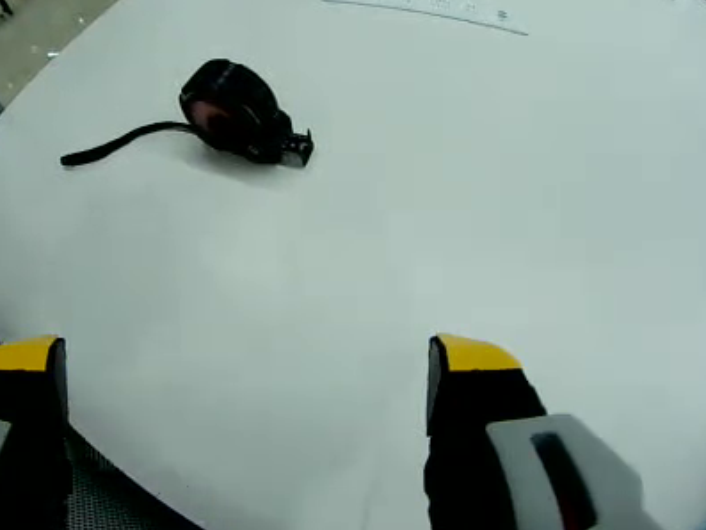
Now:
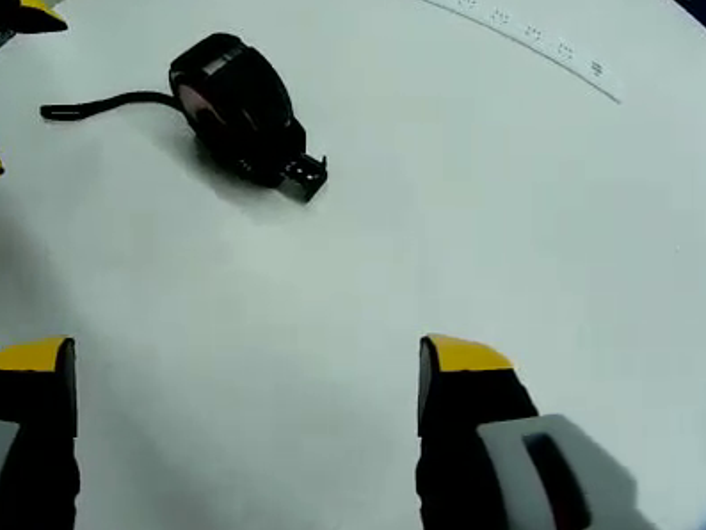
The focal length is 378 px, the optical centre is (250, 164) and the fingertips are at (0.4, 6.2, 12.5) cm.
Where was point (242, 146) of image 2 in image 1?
[249, 136]
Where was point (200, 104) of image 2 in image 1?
[210, 112]
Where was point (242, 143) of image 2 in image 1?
[249, 133]
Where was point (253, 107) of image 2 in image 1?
[253, 104]
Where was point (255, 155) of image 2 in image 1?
[259, 141]
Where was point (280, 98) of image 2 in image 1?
[267, 95]
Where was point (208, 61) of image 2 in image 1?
[212, 79]
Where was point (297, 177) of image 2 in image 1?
[293, 150]
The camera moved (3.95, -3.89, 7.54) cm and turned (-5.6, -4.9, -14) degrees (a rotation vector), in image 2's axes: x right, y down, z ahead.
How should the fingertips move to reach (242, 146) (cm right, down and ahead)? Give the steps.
Same point in image 1: (249, 136)
Lens distortion: small
Corrected for the turn = (249, 136) rotated by (5.6, 4.9, 14) degrees = (293, 103)
Disparity in x = 293 - 242 = 51 px
Pixels from centre = 293 - 250 = 43 px
Depth = (focal length * move right - pixels from centre * move ahead) / disparity = (378 * 3.95 - 43 * 7.54) / 51 = (1493.1 - 324.22) / 51 = 1168.88 / 51 = 22.9 cm
Right of the camera = (x - centre x) * depth / focal length = (242 - 250) * 22.9 / 378 = -0.5 cm
Down from the camera = (y - centre y) * depth / focal length = (146 - 164) * 22.9 / 378 = -1.1 cm
From the fingertips = (right, down, depth) - fingertips = (-0.5, -1.1, 22.9) - (0.4, 6.2, 12.5) = (-0.9, -7.3, 10.4) cm
Would the fingertips close on that exact spot? no
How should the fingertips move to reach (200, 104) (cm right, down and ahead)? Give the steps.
Same point in image 1: (210, 112)
Lens distortion: small
Corrected for the turn = (210, 112) rotated by (5.6, 4.9, 14) degrees = (260, 70)
Disparity in x = 260 - 200 = 60 px
Pixels from centre = 260 - 250 = 10 px
Depth = (focal length * move right - pixels from centre * move ahead) / disparity = (378 * 3.95 - 10 * 7.54) / 60 = (1493.1 - 75.4) / 60 = 1417.7 / 60 = 23.6 cm
Right of the camera = (x - centre x) * depth / focal length = (200 - 250) * 23.6 / 378 = -3.1 cm
Down from the camera = (y - centre y) * depth / focal length = (104 - 164) * 23.6 / 378 = -3.7 cm
From the fingertips = (right, down, depth) - fingertips = (-3.1, -3.7, 23.6) - (0.4, 6.2, 12.5) = (-3.5, -9.9, 11.1) cm
Would the fingertips close on that exact spot? no
